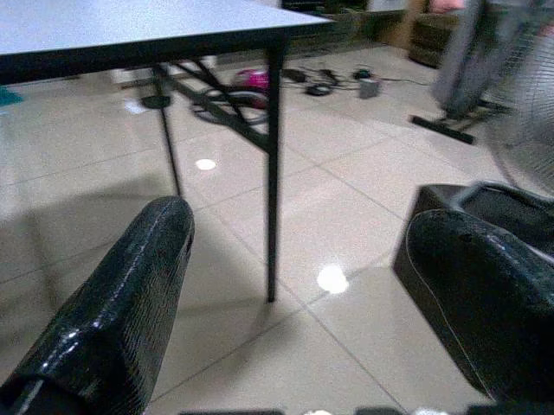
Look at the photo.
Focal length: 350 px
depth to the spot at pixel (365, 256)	109.3 cm
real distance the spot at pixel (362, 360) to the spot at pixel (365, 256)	33.8 cm
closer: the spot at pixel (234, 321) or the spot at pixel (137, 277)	the spot at pixel (137, 277)
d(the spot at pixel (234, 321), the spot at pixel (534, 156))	74.5 cm
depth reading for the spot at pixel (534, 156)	64.6 cm
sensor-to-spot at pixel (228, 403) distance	75.6 cm
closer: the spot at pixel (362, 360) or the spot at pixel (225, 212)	the spot at pixel (362, 360)
